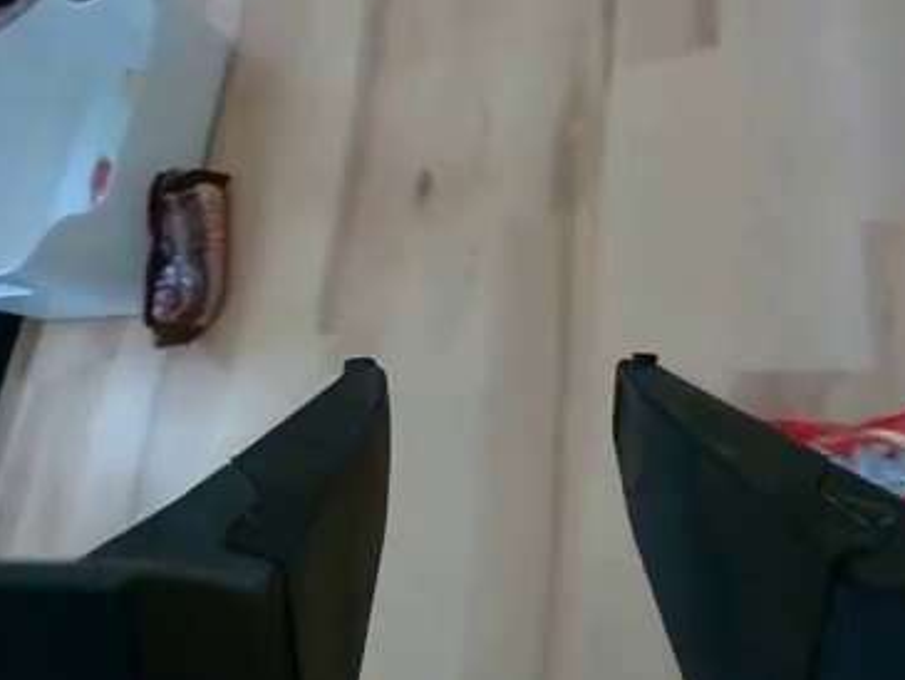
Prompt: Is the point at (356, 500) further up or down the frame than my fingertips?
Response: down

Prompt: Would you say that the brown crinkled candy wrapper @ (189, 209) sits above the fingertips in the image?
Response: yes

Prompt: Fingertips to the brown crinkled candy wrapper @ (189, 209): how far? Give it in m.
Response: 0.315 m

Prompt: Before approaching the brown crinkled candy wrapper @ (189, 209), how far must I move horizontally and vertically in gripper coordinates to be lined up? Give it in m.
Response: 0.130 m to the left; 0.059 m down

